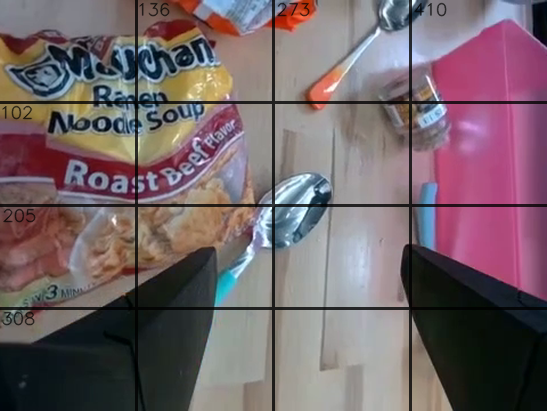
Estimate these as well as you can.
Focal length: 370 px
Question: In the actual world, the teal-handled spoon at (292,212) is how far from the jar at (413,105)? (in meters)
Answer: 0.133

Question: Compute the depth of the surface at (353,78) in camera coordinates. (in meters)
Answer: 0.284

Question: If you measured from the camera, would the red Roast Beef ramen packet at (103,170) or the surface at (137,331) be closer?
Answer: surface at (137,331)

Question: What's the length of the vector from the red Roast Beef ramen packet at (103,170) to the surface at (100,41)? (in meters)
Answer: 0.054

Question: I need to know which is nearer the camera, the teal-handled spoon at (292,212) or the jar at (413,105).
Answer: teal-handled spoon

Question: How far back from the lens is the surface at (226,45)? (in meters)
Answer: 0.222

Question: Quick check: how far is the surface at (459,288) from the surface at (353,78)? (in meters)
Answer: 0.233

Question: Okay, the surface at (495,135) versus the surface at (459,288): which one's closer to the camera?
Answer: surface at (459,288)

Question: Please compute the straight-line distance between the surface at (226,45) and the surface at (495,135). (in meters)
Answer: 0.220

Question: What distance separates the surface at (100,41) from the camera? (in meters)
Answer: 0.148

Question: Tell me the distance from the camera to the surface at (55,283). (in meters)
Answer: 0.141

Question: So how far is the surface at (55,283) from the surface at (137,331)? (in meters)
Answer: 0.100

